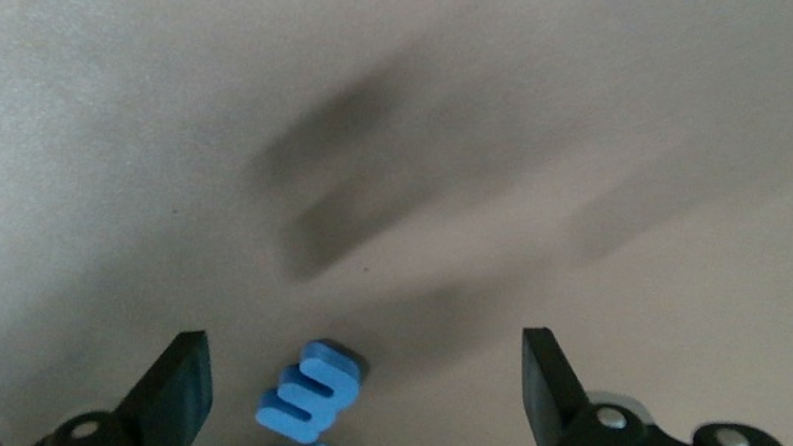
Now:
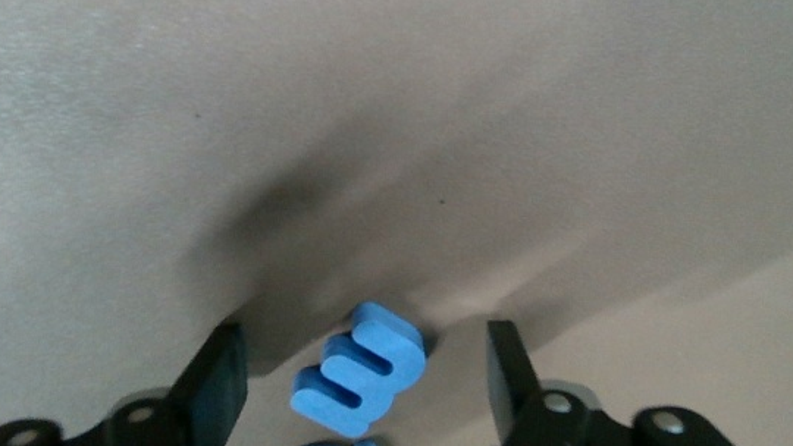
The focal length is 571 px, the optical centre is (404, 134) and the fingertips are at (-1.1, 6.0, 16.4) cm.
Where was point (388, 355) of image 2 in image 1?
[330, 384]
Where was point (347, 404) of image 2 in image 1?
[300, 418]
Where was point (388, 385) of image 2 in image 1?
[331, 404]
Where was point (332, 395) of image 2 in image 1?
[287, 412]
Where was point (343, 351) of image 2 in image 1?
[294, 380]
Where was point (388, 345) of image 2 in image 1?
[329, 376]
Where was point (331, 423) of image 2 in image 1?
[287, 432]
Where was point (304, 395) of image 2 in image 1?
[265, 412]
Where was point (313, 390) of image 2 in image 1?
[272, 408]
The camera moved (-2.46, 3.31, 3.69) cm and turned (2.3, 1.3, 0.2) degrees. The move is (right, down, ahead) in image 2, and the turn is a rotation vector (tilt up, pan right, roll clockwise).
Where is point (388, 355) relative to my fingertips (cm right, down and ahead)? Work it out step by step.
Match in image 1: (330, 384)
Lens distortion: small
With the camera's turn undone = (330, 384) rotated by (-2.3, -1.3, -0.2) degrees = (316, 413)
Shift in x = 316 − 388 = -72 px
Pixels from centre = 316 − 404 = -88 px
Depth = (focal length × move right − pixels from centre × move ahead) ÷ shift = (571 × (-2.46) − (-88) × 3.69) ÷ (-72) = (-1404.66 − (-324.72)) ÷ (-72) = -1079.94 ÷ (-72) = 15.0 cm
Right of the camera = (x − centre x) × depth ÷ focal length = (388 − 404) × 15.0 ÷ 571 = -0.4 cm
Down from the camera = (y − centre y) × depth ÷ focal length = (355 − 134) × 15.0 ÷ 571 = 5.8 cm
Offset = (right, down, depth) − fingertips = (-0.4, 5.8, 15.0) − (-1.1, 6.0, 16.4) = (0.7, -0.2, -1.4) cm
Between the fingers? yes
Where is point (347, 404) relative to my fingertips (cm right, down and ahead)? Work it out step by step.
Match in image 1: (300, 418)
Lens distortion: small
With the camera's turn undone = (300, 418) rotated by (-2.3, -1.3, -0.2) degrees = (285, 449)
Shift in x = 285 − 347 = -62 px
Pixels from centre = 285 − 404 = -119 px
Depth = (focal length × move right − pixels from centre × move ahead) ÷ shift = (571 × (-2.46) − (-119) × 3.69) ÷ (-62) = (-1404.66 − (-439.11)) ÷ (-62) = -965.55 ÷ (-62) = 15.6 cm
Right of the camera = (x − centre x) × depth ÷ focal length = (347 − 404) × 15.6 ÷ 571 = -1.6 cm
Down from the camera = (y − centre y) × depth ÷ focal length = (404 − 134) × 15.6 ÷ 571 = 7.4 cm
Offset = (right, down, depth) − fingertips = (-1.6, 7.4, 15.6) − (-1.1, 6.0, 16.4) = (-0.5, 1.4, -0.8) cm
Between the fingers? maybe
